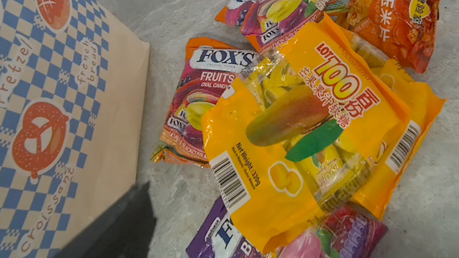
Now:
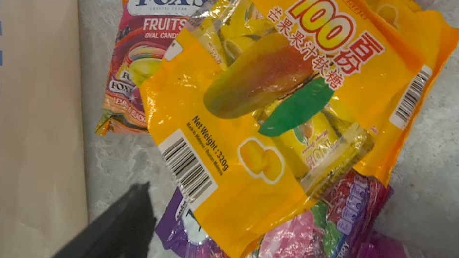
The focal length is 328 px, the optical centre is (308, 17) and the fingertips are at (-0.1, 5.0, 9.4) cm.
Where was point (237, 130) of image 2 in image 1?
[269, 155]
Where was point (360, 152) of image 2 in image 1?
[360, 176]
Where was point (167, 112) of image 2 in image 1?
[218, 137]
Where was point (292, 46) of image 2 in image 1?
[315, 95]
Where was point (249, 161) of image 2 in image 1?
[276, 179]
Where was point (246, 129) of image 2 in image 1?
[276, 155]
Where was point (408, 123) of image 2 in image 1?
[400, 169]
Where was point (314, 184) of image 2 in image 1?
[324, 198]
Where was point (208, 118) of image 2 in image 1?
[248, 145]
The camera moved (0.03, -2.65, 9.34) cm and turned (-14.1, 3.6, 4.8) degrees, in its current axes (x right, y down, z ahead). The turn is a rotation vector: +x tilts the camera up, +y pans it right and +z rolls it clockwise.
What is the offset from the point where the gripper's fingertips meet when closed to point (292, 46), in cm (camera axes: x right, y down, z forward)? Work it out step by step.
Same point in image 1: (315, 95)
Lens distortion: small, but non-square pixels can throw off triangulation
Depth ~ 22.2 cm
Right of the camera = (x - centre x) * depth / focal length = (292 - 308) * 22.2 / 328 = -1.1 cm
Down from the camera = (y - centre y) * depth / focal length = (46 - 17) * 22.2 / 328 = 2.0 cm
Offset = (right, down, depth) - fingertips = (-1.1, 2.0, 22.2) - (-0.1, 5.0, 9.4) = (-1.0, -3.0, 12.8) cm
Between the fingers? no
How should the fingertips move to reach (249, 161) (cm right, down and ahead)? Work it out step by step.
Same point in image 1: (276, 179)
Lens distortion: small
Corrected for the turn = (276, 179) rotated by (14.1, -3.6, -4.8) degrees = (268, 91)
Disparity in y = 91 - 161 = -70 px
Pixels from centre = 91 - 17 = 74 px
Depth = (focal length * move down - pixels from centre * move ahead) / disparity = (328 * (-2.65) - 74 * 9.34) / (-70) = (-869.2 - 691.16) / (-70) = -1560.36 / (-70) = 22.3 cm
Right of the camera ~ -3.9 cm
Down from the camera ~ 9.2 cm
Offset = (right, down, depth) - fingertips = (-3.9, 9.2, 22.3) - (-0.1, 5.0, 9.4) = (-3.8, 4.2, 12.9) cm
Between the fingers? no
